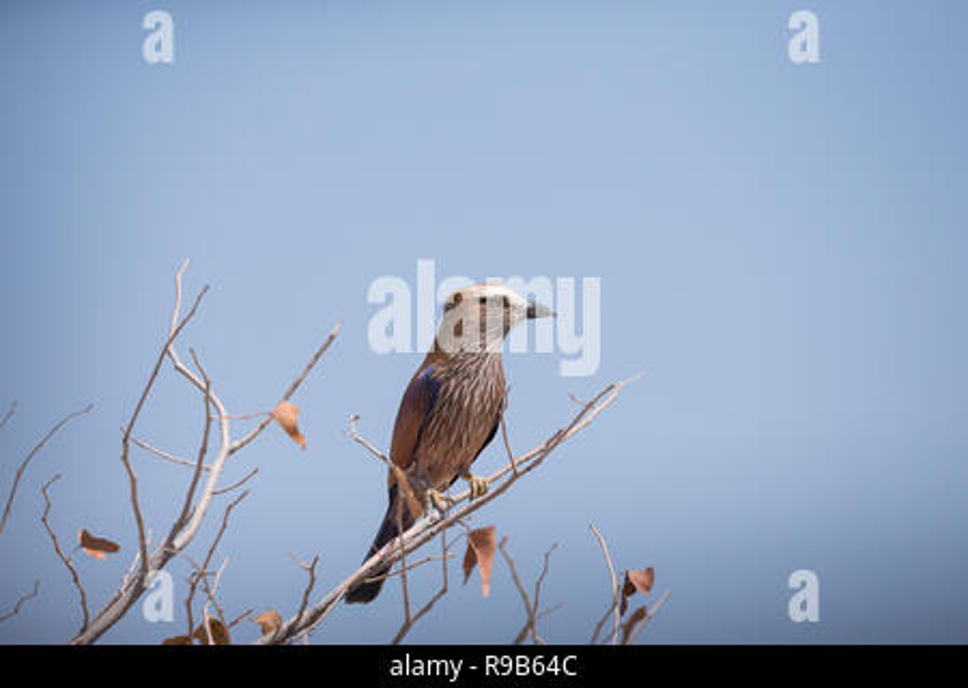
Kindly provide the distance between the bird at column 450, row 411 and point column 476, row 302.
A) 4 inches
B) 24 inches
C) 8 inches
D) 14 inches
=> A
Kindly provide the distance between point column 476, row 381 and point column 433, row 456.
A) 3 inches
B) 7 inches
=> A
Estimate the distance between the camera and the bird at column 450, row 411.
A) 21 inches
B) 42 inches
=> B
